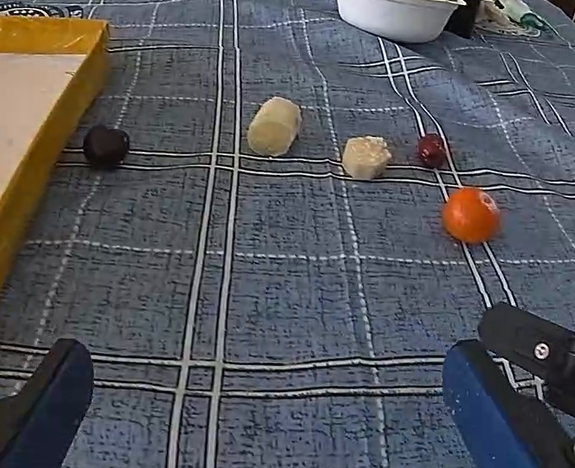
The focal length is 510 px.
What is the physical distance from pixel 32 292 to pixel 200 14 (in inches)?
14.65

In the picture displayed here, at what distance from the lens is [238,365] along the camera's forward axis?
0.723ft

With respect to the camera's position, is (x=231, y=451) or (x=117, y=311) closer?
(x=231, y=451)

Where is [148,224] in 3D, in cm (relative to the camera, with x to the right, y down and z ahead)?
(-7.7, -0.5, 27.6)

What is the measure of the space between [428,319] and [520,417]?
16.8cm

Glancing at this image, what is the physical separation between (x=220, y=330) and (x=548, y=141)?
0.316 metres

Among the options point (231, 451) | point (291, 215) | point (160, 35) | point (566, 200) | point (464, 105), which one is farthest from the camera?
point (160, 35)

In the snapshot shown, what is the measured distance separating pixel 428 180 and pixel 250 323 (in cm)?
17.2

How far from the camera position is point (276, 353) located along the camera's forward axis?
0.228 m

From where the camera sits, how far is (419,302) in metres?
0.258

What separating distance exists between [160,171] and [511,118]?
0.967 ft

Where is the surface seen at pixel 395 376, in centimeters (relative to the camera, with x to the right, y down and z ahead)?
(4.9, 6.5, 22.1)

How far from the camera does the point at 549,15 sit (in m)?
0.667

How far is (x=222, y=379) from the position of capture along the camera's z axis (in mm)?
214

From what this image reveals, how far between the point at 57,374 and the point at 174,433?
10.1 cm

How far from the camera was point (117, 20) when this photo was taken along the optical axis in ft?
1.544

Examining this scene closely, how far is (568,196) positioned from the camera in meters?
0.349

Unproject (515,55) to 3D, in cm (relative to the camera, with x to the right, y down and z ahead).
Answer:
(26.8, -20.4, 52.4)

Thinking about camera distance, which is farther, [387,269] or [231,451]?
[387,269]

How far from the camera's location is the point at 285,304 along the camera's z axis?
0.250 meters

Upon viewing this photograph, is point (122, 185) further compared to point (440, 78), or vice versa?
point (440, 78)

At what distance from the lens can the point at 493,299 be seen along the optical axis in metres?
0.264

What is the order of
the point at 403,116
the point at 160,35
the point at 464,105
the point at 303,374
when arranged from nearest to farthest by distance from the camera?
1. the point at 303,374
2. the point at 403,116
3. the point at 464,105
4. the point at 160,35
